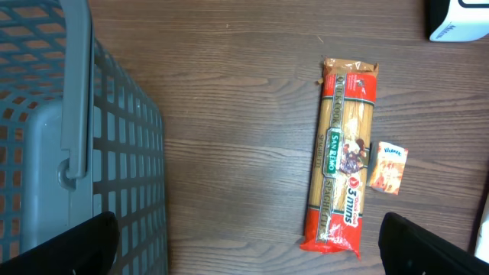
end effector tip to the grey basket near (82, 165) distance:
0.130 metres
